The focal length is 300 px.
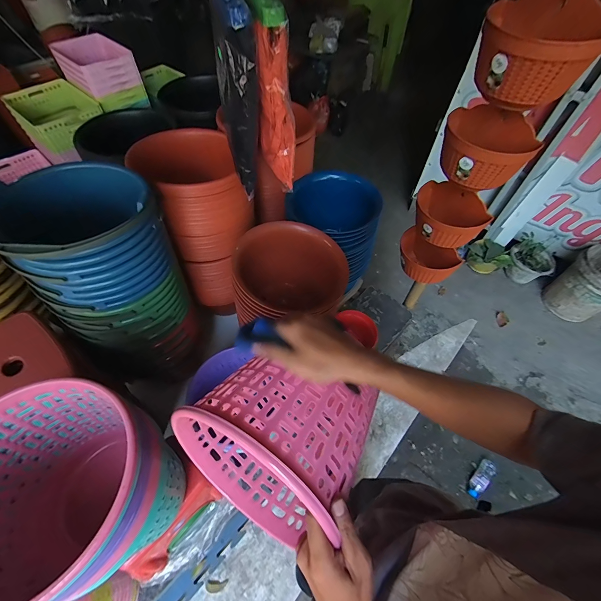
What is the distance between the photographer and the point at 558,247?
5.809 ft

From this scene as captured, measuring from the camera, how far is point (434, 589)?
1.036ft

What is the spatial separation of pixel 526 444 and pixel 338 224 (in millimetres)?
840

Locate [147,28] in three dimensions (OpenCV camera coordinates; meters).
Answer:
(-0.617, -1.094, 1.197)

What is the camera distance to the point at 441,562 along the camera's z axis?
32.4cm

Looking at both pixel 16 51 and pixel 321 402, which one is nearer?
pixel 321 402

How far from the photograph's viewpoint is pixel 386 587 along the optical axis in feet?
1.160

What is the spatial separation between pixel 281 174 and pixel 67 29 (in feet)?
6.014

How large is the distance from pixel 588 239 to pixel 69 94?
2533 mm

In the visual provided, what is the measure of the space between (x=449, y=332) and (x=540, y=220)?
0.868 meters

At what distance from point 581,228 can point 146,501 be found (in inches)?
89.75

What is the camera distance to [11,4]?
1.722 metres

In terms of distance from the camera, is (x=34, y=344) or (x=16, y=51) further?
(x=16, y=51)

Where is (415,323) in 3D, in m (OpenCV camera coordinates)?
(0.658, 0.129, 1.699)

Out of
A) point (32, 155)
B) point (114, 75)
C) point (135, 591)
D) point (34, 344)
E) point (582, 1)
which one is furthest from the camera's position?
point (32, 155)

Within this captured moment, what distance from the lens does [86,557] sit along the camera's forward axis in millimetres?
328

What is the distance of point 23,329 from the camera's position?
2.096 ft

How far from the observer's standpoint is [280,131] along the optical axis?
532mm

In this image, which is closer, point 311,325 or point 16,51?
point 311,325

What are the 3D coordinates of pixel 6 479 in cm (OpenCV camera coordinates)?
(-45.2, 27.5, 45.6)

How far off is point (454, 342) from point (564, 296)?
0.673 metres

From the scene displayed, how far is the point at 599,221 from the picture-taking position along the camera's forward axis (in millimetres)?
1586

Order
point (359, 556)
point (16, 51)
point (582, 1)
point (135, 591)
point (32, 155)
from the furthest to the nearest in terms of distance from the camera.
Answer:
point (16, 51)
point (32, 155)
point (135, 591)
point (582, 1)
point (359, 556)
